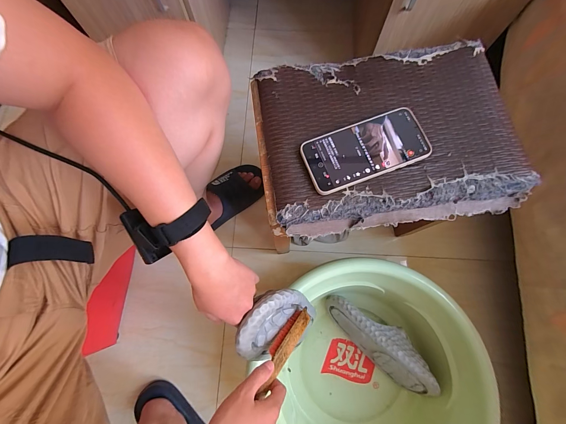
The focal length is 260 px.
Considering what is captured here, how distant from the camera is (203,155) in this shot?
401mm

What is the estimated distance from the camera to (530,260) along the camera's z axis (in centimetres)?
55.7

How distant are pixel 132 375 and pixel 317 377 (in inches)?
18.46

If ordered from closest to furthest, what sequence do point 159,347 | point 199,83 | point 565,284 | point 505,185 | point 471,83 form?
point 199,83 < point 505,185 < point 471,83 < point 565,284 < point 159,347

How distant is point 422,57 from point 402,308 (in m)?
0.522

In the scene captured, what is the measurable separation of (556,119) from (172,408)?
3.364 ft

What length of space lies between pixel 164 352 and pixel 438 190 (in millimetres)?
733

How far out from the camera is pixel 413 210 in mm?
375

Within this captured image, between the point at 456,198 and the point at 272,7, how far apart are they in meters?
1.050

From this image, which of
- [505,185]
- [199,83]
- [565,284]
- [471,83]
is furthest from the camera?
[565,284]

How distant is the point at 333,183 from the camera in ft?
1.122

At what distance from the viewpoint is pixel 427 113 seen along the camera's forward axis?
0.375 m

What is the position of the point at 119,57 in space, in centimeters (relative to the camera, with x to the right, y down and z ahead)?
(-17.5, -16.6, 27.9)

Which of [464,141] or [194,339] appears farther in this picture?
[194,339]

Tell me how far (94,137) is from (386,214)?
354mm

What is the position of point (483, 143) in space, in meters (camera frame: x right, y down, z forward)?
(0.275, -0.094, 0.358)

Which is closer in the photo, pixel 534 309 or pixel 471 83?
pixel 471 83

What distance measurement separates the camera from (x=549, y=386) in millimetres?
536

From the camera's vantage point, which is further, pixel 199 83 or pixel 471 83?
pixel 471 83

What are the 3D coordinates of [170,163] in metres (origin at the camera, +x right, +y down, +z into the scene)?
(-0.122, -0.052, 0.283)

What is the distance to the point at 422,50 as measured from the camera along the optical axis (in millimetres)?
412

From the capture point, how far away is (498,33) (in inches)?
25.41

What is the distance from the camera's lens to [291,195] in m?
0.348
